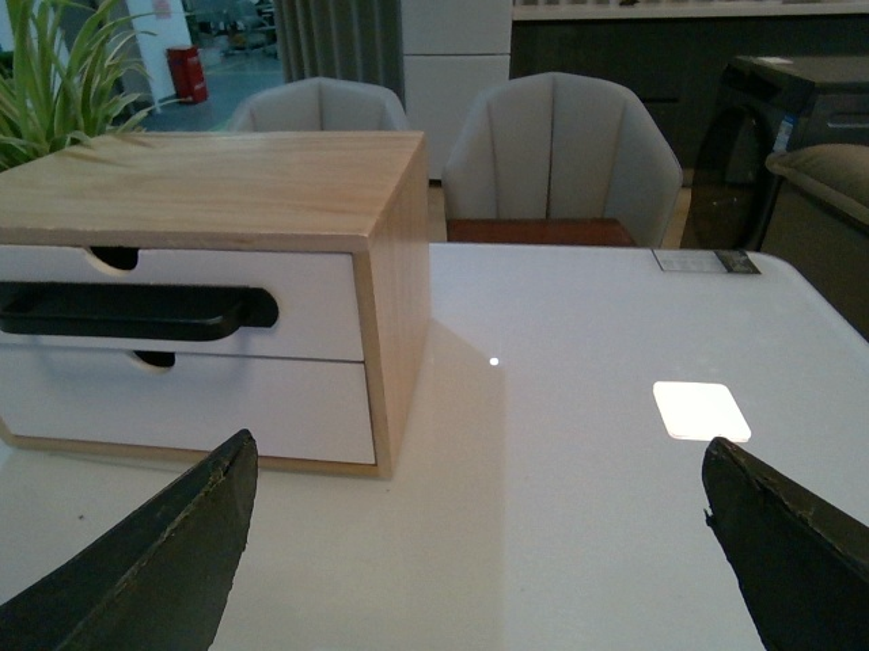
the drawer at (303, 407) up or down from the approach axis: down
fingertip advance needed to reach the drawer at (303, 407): 241mm
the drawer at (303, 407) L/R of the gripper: left
